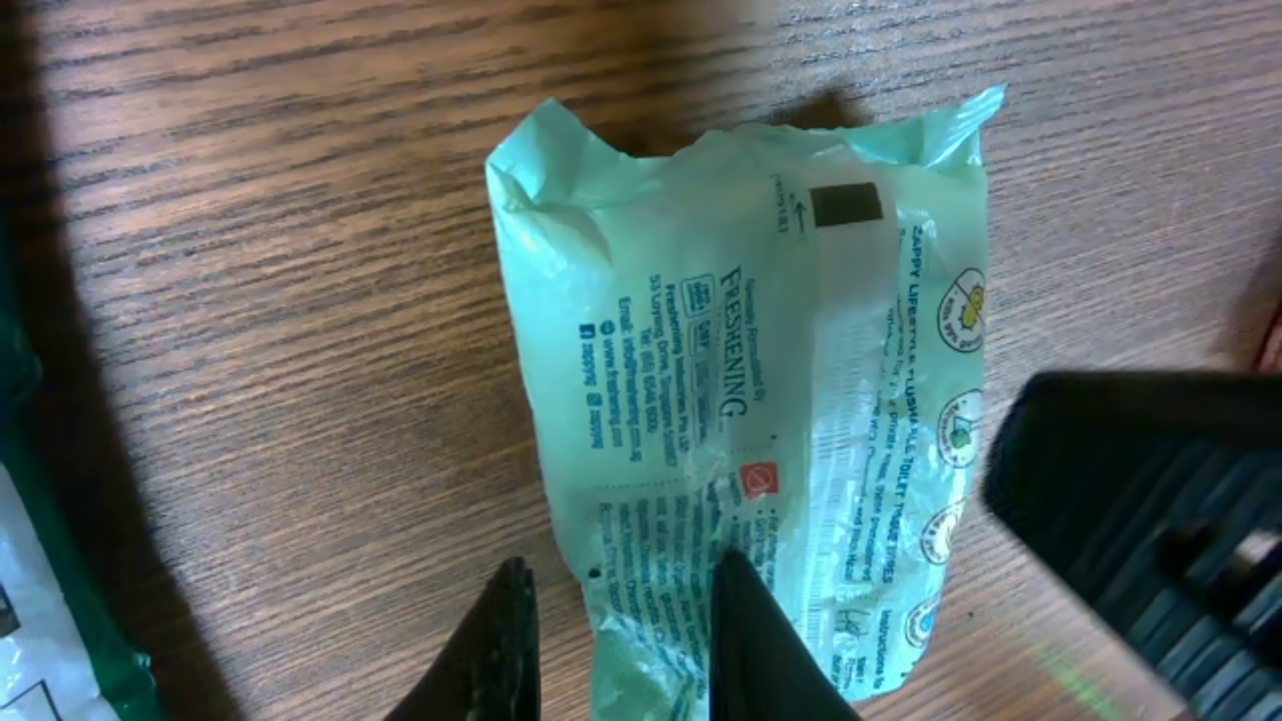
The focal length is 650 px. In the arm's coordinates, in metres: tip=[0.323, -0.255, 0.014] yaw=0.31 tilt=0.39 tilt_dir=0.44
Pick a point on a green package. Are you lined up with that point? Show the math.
Green package: pixel (746, 281)
Spot straight below the gripper: (635, 592)
Gap right in the picture: about 0.012 m
Gap up in the picture: about 0.047 m
Picture right, in the arm's axes = (cos(yaw), sin(yaw)) = (cos(0.31), sin(0.31)) = (0.952, 0.305)
Picture up, in the arm's axes = (-sin(yaw), cos(yaw)) = (-0.305, 0.952)
Move = gap right * picture right + gap up * picture up = 0.012 * (0.952, 0.305) + 0.047 * (-0.305, 0.952) = (-0.003, 0.048) m
Goal = tip + move = (0.323, -0.255) + (-0.003, 0.048) = (0.320, -0.207) m
Distance to move = sqrt((-0.003)^2 + 0.048^2) = 0.048 m
Lined up (within 0.02 m)? 0.048 >= 0.02, so no
